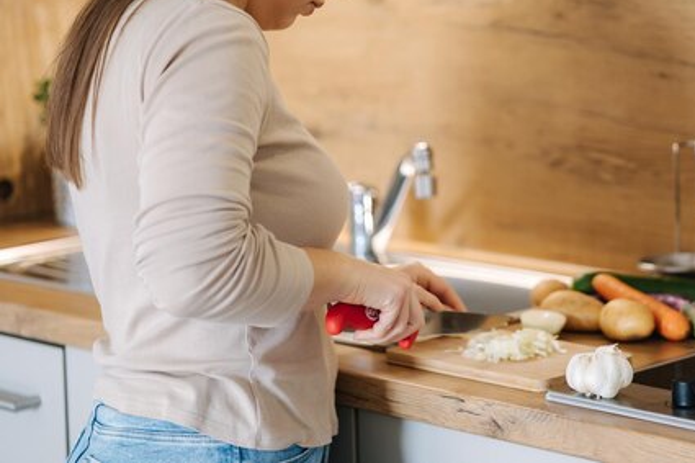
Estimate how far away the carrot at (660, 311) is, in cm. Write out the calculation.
Opposite edges: (595, 275), (689, 335)
Real span: about 13.2 cm
Apparent span = sqrt((689 - 595)^2 + (335 - 275)^2) = 112 px
Focal length: about 1780 px
Distance from the camera = focal length * real span / apparent span = 1780 * 13.2 / 112 = 209.8 cm
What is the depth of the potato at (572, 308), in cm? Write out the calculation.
Opposite edges: (539, 305), (600, 315)
Real span: about 7.4 cm
Apparent span = sqrt((600 - 539)^2 + (315 - 305)^2) = 62 px
Distance from the camera = focal length * real span / apparent span = 1780 * 7.4 / 62 = 212.5 cm
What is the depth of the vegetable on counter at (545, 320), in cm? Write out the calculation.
Opposite edges: (518, 314), (565, 325)
Real span: about 5.7 cm
Apparent span = sqrt((565 - 518)^2 + (325 - 314)^2) = 48 px
Distance from the camera = focal length * real span / apparent span = 1780 * 5.7 / 48 = 211.4 cm
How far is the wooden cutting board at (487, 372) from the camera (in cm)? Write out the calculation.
Opposite edges: (386, 360), (566, 368)
Real span: about 19.5 cm
Apparent span = sqrt((566 - 386)^2 + (368 - 360)^2) = 180 px
Distance from the camera = focal length * real span / apparent span = 1780 * 19.5 / 180 = 192.8 cm
